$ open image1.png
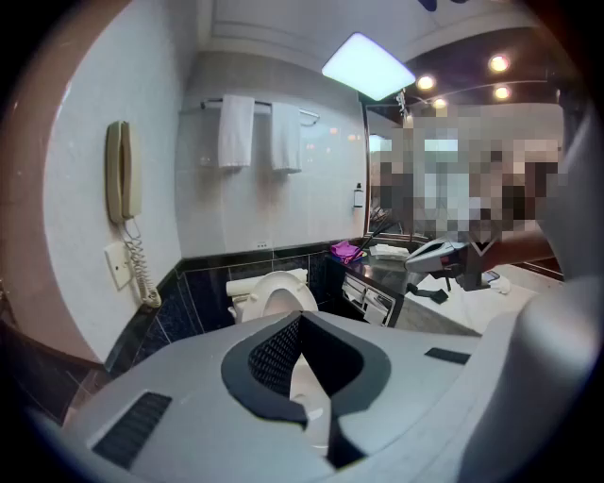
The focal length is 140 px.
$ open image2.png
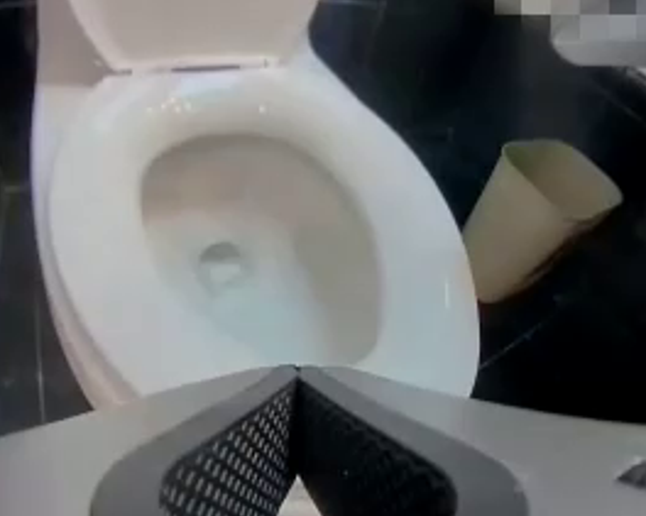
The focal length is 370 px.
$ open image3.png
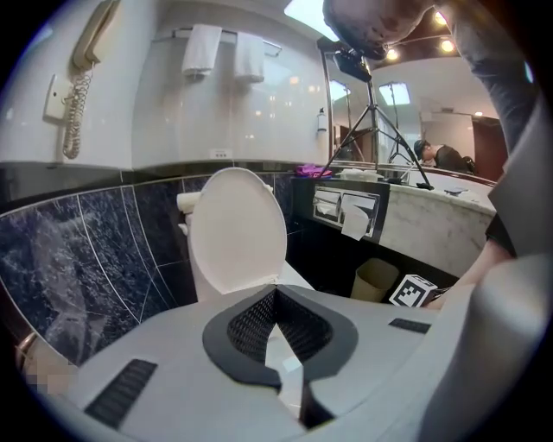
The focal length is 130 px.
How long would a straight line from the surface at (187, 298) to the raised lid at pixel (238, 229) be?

Straight line: 628 mm.

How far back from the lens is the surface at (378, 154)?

697 mm from the camera.

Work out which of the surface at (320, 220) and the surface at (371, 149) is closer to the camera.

The surface at (320, 220) is closer to the camera.

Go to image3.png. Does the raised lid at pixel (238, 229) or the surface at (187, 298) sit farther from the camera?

It's the surface at (187, 298).

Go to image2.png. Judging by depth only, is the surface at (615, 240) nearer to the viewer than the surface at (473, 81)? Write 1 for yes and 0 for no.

1

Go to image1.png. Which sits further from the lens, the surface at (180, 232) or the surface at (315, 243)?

The surface at (315, 243) is farther.

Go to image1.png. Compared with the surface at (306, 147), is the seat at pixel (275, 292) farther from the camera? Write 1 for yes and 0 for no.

0

